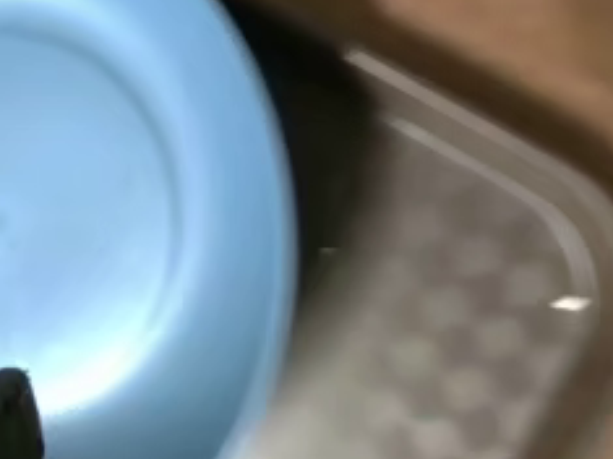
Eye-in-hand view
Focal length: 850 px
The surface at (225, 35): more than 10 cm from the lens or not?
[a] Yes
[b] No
a

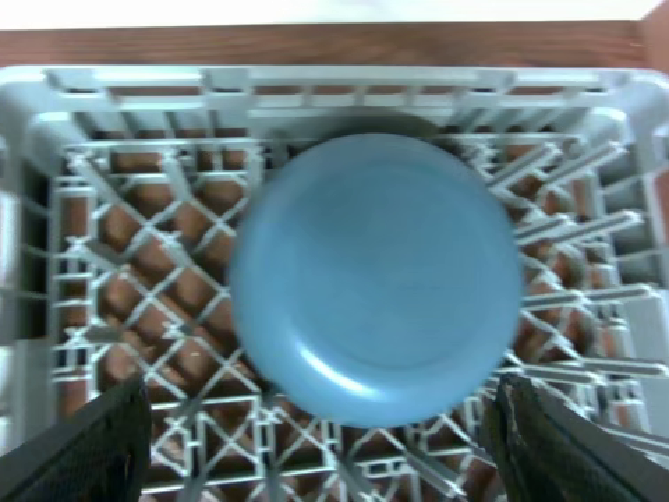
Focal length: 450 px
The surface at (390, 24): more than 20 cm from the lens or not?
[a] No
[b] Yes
b

